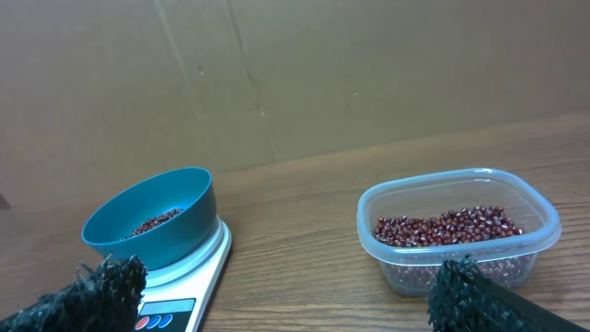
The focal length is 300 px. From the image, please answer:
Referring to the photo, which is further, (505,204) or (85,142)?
(85,142)

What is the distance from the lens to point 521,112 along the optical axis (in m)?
0.545

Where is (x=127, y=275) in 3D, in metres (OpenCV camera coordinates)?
(-0.047, 0.032, 0.085)

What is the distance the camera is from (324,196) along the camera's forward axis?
48.4cm

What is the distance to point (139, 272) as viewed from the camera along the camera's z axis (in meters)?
0.094

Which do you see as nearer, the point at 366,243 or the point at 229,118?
the point at 366,243

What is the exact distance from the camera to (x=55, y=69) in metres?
0.654

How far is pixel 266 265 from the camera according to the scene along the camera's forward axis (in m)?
0.376

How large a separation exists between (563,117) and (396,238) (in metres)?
0.445

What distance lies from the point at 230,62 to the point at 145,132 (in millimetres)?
268

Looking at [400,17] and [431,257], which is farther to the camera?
[400,17]

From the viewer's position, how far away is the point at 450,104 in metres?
0.559

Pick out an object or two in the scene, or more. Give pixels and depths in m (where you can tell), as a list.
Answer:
- bowl [147,221]
- tub [458,230]: 0.319 m

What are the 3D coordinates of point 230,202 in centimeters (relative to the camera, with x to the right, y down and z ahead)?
(-11.5, 7.0, 55.2)

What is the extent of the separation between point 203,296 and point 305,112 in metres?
0.397

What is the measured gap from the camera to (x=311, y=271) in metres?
0.348

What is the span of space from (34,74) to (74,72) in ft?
0.334

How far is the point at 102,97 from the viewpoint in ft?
2.181
